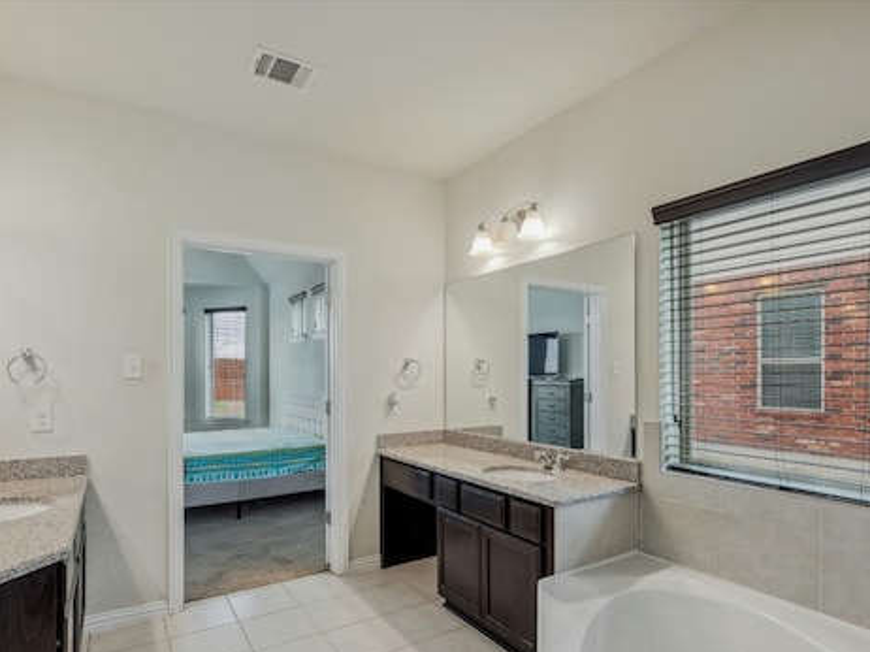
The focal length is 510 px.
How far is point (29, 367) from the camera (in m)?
2.402
